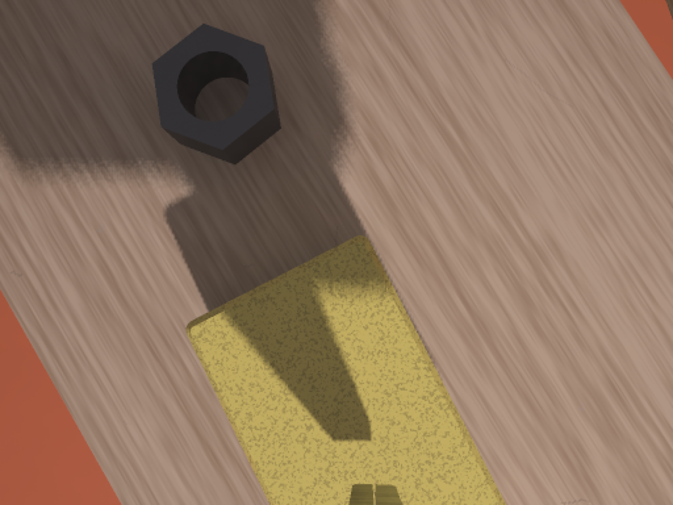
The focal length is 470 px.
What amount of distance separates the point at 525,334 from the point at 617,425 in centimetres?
4.6

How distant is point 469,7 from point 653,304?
0.132m

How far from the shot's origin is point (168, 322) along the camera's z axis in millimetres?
174

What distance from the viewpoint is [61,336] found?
0.568 ft

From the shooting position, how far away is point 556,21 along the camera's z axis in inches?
7.13

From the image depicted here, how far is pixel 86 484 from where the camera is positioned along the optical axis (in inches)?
6.70

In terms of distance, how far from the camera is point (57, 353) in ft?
0.567

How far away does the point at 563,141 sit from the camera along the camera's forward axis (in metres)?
0.178

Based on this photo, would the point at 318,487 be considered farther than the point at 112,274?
No

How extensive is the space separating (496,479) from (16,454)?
175 mm

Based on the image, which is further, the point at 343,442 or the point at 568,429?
the point at 568,429

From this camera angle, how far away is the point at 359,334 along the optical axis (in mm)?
140

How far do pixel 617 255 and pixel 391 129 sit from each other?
9.7cm

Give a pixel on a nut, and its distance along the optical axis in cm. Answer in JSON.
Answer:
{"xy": [204, 67], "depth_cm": 16.8}

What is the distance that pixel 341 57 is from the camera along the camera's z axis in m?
0.180

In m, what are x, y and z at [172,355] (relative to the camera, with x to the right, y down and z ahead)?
(-0.060, 0.038, 0.173)

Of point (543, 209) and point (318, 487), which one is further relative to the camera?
point (543, 209)

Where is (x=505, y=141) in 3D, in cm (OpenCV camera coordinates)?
(6.4, -4.2, 17.8)

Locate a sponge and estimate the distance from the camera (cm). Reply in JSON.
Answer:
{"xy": [338, 388], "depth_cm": 13.9}
